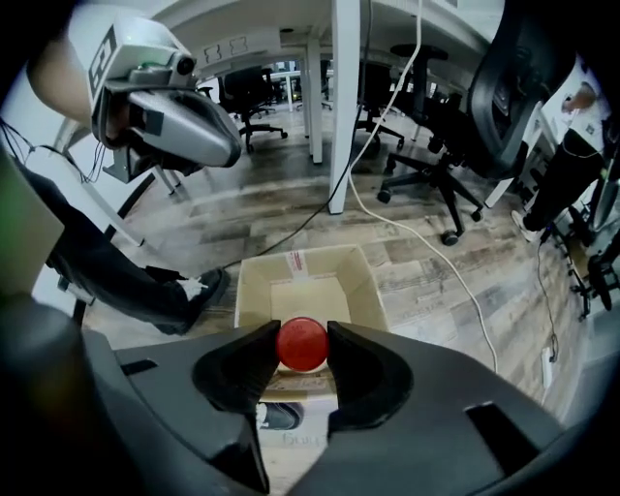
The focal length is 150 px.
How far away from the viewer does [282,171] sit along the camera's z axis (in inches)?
32.74

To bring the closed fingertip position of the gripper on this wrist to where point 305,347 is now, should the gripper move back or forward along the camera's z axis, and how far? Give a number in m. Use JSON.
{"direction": "back", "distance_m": 0.019}

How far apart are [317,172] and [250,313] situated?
2.611 ft

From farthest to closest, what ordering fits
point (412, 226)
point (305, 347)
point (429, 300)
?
point (412, 226), point (429, 300), point (305, 347)

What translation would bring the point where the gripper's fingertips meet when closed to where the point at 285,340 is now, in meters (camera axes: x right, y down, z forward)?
(-0.008, 0.009, -0.018)

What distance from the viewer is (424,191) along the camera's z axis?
0.688 meters

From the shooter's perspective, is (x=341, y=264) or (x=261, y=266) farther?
(x=341, y=264)

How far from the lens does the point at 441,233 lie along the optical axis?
1.722 feet

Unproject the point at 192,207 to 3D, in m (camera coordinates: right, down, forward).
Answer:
(-0.681, -0.240, 0.722)

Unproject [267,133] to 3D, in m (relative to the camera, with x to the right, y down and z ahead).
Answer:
(-0.441, -1.280, 1.358)

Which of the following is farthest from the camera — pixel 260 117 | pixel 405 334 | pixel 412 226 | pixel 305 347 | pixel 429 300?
pixel 260 117

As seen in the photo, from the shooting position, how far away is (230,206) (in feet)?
2.255

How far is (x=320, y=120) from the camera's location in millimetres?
661

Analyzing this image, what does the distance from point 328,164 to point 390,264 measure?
0.727 m

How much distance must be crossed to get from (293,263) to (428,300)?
1.519 ft

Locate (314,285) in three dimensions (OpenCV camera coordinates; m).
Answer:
(0.021, 0.113, 0.440)

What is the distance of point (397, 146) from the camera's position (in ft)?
3.425

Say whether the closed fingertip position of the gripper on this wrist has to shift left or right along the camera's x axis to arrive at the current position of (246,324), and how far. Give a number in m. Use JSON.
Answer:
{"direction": "left", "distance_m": 0.123}

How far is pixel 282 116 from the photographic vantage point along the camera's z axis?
187.6 cm

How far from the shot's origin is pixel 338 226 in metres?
0.578

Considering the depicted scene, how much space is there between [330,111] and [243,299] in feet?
9.488

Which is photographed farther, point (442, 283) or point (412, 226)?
point (412, 226)

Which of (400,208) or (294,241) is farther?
(400,208)

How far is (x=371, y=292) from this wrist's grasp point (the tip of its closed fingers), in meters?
0.239

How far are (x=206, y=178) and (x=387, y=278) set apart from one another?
1.261m

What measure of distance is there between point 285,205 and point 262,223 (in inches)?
5.40

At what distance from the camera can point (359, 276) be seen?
337 millimetres
